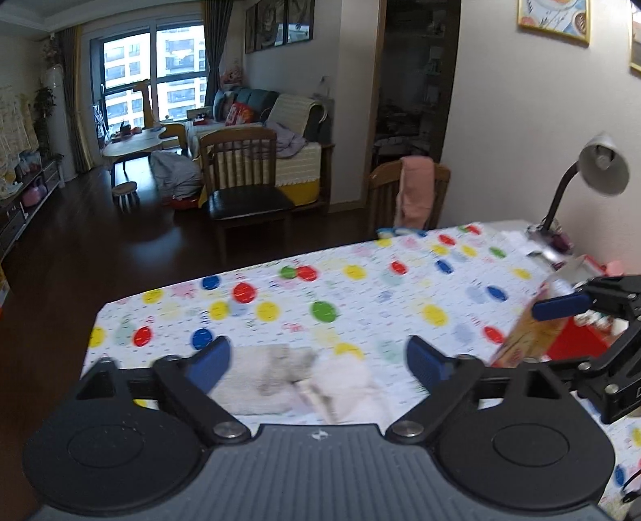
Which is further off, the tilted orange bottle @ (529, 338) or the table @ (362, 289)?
table

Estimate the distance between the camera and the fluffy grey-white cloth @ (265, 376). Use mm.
380

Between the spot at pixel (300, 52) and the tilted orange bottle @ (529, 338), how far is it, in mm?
2683

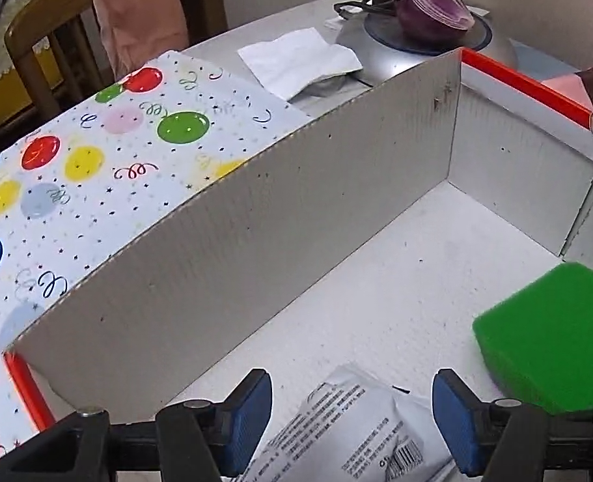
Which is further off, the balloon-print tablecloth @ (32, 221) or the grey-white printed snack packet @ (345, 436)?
balloon-print tablecloth

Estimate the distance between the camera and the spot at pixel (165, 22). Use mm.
880

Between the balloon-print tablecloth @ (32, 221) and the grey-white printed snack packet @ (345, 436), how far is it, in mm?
311

